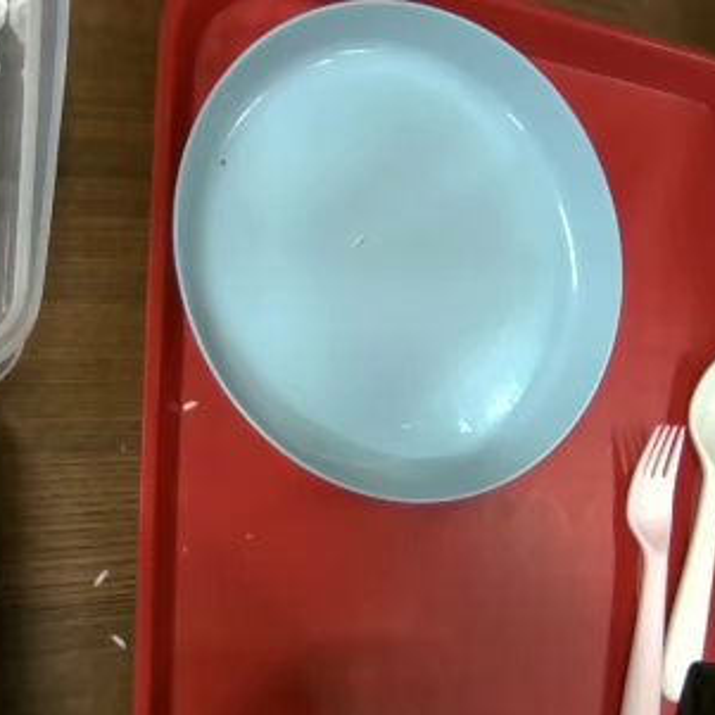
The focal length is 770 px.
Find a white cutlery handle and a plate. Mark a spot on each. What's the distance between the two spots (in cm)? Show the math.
White cutlery handle: at (694, 592), depth ≈ 34.0 cm
Plate: at (397, 257), depth ≈ 29.8 cm
Difference in the image plane ≈ 19.5 cm
Depth difference = 34.0 - 29.8 = 4.2 cm
Total distance = √(difference in the image plane² + depth difference²) = √(19.5² + 4.2²) = 19.9 cm
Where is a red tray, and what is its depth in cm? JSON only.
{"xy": [383, 637], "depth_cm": 29.7}
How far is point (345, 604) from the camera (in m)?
0.29
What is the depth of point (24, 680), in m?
0.25
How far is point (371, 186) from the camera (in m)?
0.29
